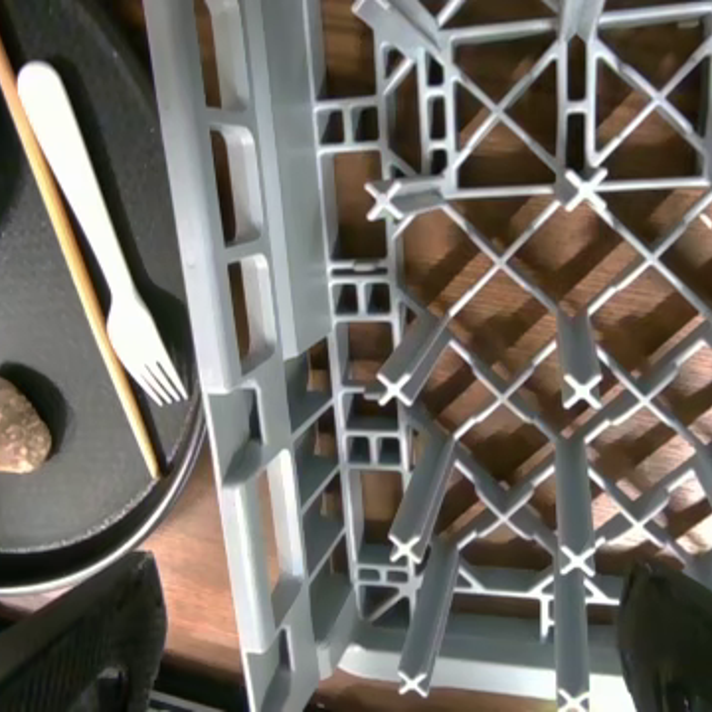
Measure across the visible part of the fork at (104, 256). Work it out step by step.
Actual span ≈ 16.4 cm
Edge pixels: (27, 63), (164, 405)
Apparent span = √((164 − 27)² + (405 − 63)²) = 368 px
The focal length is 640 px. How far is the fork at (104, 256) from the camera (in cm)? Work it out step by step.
Depth = focal length × actual span ÷ apparent span = 640 × 16.4 ÷ 368 = 28.5 cm
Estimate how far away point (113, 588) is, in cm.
8.0
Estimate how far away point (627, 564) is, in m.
0.285
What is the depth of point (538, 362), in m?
0.267
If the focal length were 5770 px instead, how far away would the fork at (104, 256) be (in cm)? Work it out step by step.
Depth = focal length × actual span ÷ apparent span = 5770 × 16.4 ÷ 368 = 257.1 cm
